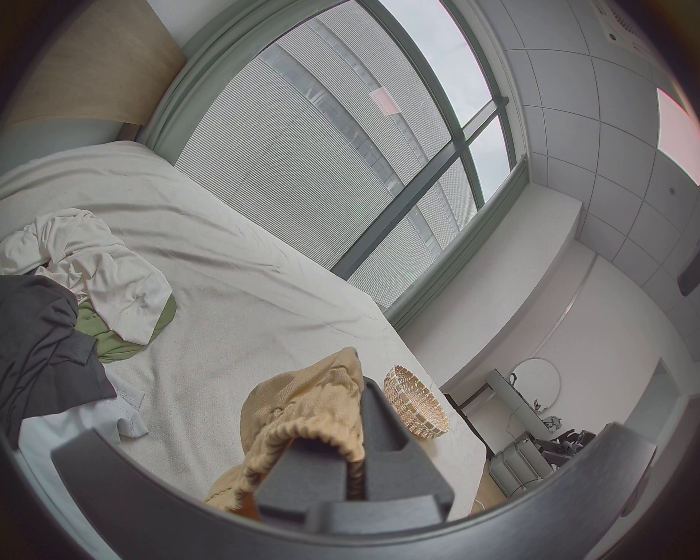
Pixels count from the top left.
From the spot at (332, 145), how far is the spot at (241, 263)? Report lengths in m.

about 0.96 m

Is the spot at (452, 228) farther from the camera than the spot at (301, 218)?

yes

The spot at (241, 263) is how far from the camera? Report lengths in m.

about 0.55 m

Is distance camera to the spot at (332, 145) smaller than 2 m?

yes

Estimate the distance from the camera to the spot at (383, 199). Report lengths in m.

about 1.40 m

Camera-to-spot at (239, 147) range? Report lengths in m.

about 0.82 m

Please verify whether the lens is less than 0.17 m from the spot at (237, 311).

no

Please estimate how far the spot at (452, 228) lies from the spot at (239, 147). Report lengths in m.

about 1.90 m

